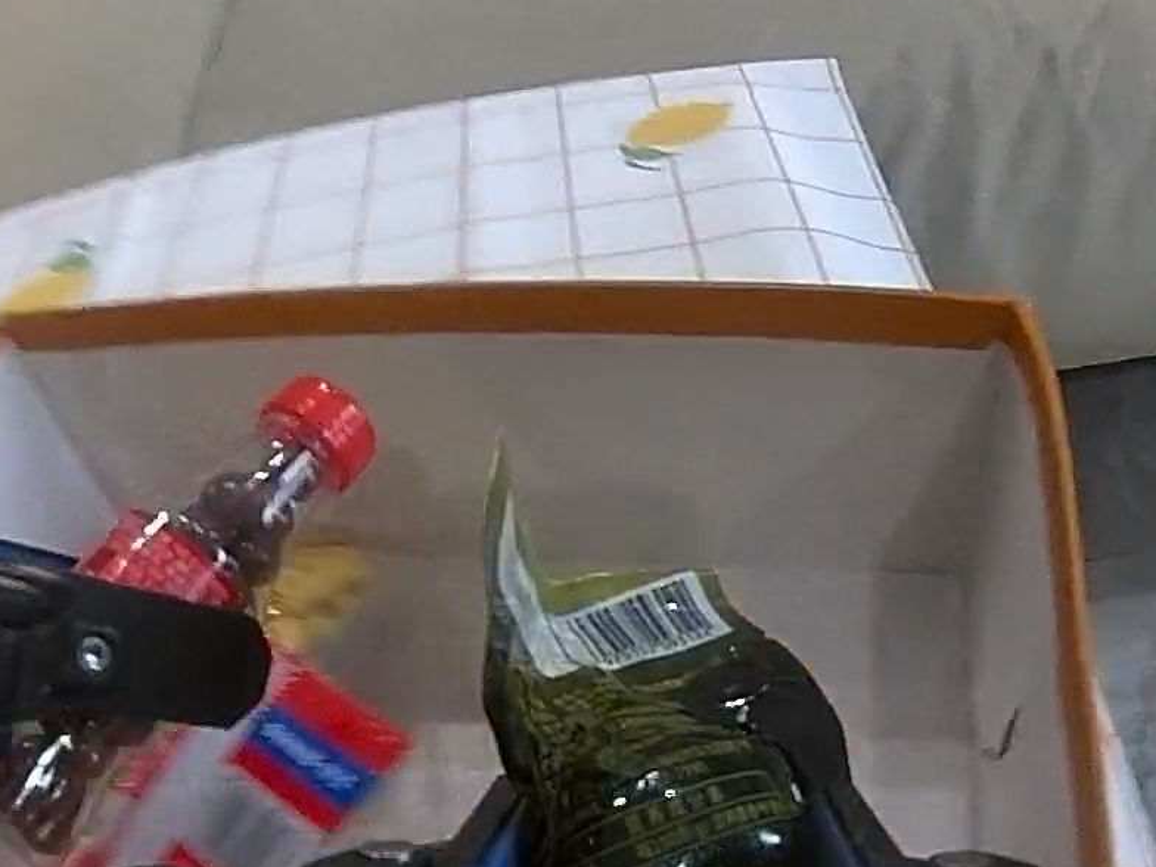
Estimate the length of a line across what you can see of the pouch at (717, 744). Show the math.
Real size ≈ 4.3 cm
Endpoints: (505, 775), (841, 727)
Apparent size = √((841 - 505)² + (775 - 727)²) = 339 px
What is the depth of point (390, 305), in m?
0.27
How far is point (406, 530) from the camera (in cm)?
34.4
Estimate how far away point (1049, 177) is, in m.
0.64
